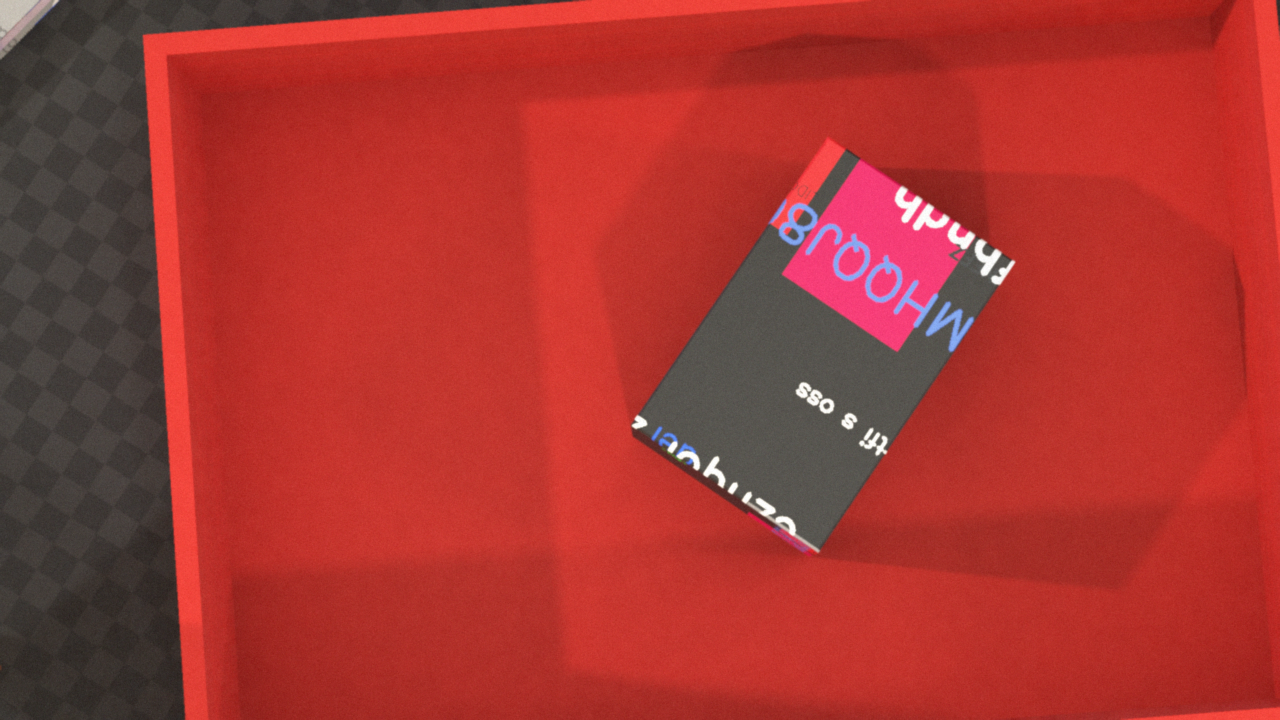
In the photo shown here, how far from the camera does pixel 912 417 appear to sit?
1.008 m

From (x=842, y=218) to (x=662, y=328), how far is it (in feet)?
0.302

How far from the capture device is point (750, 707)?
999 millimetres

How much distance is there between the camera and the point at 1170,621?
39.41 inches

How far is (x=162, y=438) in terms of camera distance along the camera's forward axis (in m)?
1.012

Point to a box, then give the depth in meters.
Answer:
[820, 347], 0.948 meters

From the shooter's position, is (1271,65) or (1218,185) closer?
(1271,65)

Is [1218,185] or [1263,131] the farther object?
[1218,185]

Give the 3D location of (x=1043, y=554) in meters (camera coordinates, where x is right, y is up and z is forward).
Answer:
(0.143, -0.069, 1.003)

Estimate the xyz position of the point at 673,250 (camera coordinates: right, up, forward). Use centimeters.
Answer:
(1.2, 3.9, 101.4)

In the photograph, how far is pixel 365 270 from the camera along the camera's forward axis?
1014 mm

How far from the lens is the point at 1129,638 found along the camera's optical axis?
3.283 feet

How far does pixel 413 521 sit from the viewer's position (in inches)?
39.60

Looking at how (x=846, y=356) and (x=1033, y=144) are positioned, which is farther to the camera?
(x=1033, y=144)

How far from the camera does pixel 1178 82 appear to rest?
101.8 cm

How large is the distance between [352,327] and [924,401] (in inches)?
8.12

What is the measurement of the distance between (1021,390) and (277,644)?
0.280 m

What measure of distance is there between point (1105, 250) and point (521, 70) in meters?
0.220
